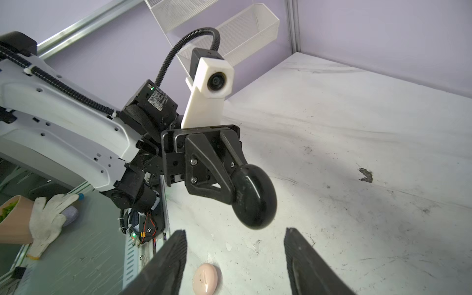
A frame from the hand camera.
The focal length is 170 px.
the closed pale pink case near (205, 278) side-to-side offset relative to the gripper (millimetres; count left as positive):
49
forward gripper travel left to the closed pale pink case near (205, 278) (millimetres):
106
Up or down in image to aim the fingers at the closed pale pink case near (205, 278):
down
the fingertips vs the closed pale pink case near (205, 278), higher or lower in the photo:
higher
